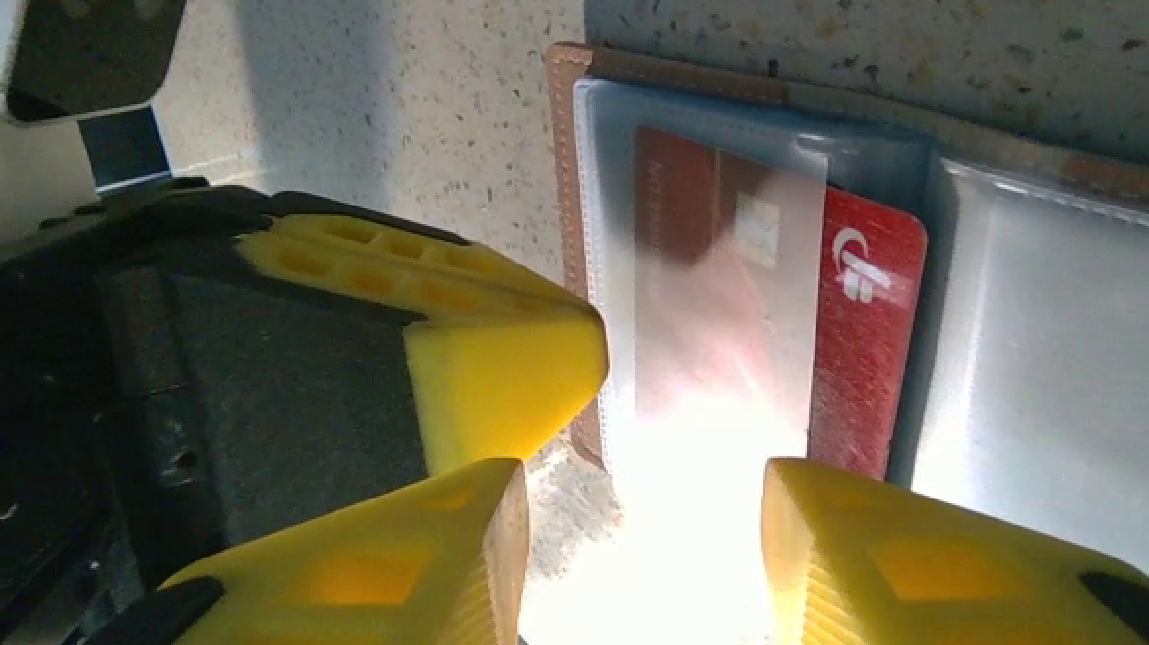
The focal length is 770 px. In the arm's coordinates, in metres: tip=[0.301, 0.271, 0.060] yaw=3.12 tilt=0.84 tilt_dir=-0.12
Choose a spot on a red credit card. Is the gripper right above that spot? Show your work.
Red credit card: at (866, 321)
Spot straight below the gripper: (824, 377)
Error right in the image ~ 0.006 m
Error up in the image ~ 0.012 m
Image right, in the arm's axes = (cos(yaw), sin(yaw)) = (cos(3.12), sin(3.12)) = (-1.000, 0.022)
Image up, in the arm's axes = (-sin(yaw), cos(yaw)) = (-0.022, -1.000)
Move = error right * image right + error up * image up = 0.006 * (-1.000, 0.022) + 0.012 * (-0.022, -1.000) = (-0.006, -0.012) m
Target = tip + move = (0.301, 0.271) + (-0.006, -0.012) = (0.295, 0.259) m
Distance to move = sqrt((-0.006)**2 + (-0.012)**2) = 0.013 m
Lined up (within 0.02 m)? 0.013 < 0.02, so yes
